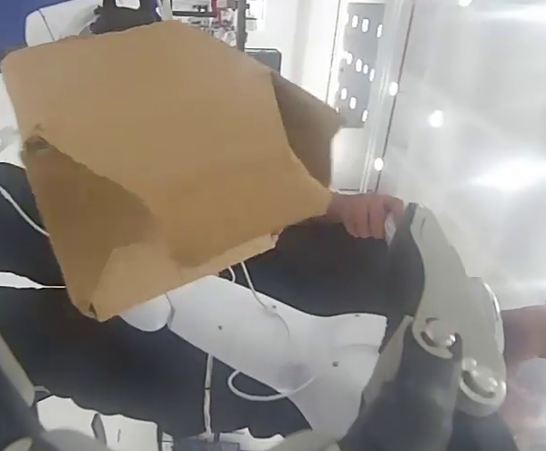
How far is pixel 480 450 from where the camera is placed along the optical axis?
84 mm

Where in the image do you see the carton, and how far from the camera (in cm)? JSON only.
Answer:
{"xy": [166, 143], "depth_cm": 10.2}

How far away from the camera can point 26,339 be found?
73.4 cm

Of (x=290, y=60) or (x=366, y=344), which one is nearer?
(x=366, y=344)

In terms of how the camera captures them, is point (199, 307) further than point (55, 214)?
Yes

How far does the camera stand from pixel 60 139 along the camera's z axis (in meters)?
0.101

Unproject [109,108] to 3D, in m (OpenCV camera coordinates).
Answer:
(-0.044, -0.032, 0.112)

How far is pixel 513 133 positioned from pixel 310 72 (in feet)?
10.480

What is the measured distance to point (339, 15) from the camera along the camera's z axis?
702.1 cm

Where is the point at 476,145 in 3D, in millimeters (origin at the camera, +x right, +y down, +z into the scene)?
(2559, -1025, 5921)

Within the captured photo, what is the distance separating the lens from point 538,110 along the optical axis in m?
5.185

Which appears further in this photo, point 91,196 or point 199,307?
point 199,307

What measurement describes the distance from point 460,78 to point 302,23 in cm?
253.4

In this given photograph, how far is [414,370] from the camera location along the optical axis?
0.264 ft

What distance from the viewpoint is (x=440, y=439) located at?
0.238ft

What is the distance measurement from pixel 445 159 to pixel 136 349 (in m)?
6.276

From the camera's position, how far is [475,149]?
234.17 inches

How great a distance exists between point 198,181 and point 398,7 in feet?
25.671
